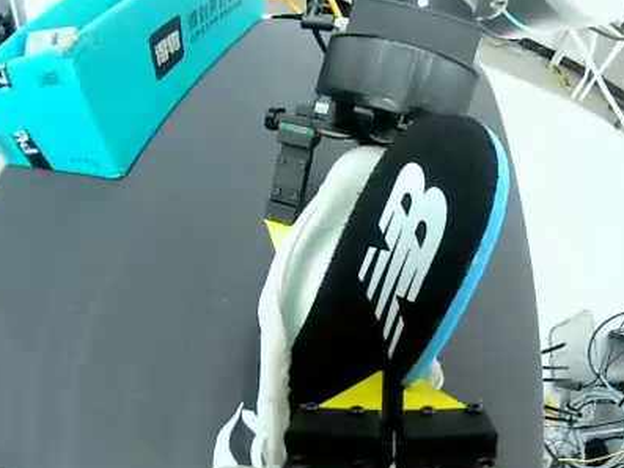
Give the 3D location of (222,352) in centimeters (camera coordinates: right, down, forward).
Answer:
(-6.7, 8.1, 21.9)

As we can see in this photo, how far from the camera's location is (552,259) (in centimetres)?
112.8

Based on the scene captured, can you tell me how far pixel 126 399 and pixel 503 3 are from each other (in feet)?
1.172

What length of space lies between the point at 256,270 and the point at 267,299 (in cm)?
9.8

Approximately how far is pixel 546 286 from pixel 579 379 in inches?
20.64

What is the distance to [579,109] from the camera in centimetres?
184.9

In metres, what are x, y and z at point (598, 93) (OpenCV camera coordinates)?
(2.630, -1.472, 2.087)

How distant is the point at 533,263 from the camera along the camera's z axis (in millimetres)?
1123

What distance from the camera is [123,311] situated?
0.230m

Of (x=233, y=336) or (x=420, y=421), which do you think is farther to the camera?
(x=233, y=336)

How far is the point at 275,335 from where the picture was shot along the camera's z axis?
14.4 cm

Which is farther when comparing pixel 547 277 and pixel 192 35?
pixel 547 277

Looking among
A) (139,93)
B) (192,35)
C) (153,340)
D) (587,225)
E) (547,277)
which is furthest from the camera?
(587,225)

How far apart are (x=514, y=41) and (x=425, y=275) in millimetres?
3311

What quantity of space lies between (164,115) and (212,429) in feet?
1.055

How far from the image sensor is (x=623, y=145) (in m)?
1.686

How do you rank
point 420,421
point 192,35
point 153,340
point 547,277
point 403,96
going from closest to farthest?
point 420,421 → point 403,96 → point 153,340 → point 192,35 → point 547,277

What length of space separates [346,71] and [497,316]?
219mm

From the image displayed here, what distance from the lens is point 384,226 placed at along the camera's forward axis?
0.128m

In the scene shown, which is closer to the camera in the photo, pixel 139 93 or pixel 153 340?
pixel 153 340

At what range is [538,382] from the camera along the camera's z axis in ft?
0.661

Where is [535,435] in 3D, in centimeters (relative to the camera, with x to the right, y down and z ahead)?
(16.5, 16.0, 17.8)

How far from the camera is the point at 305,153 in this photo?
20.3 centimetres
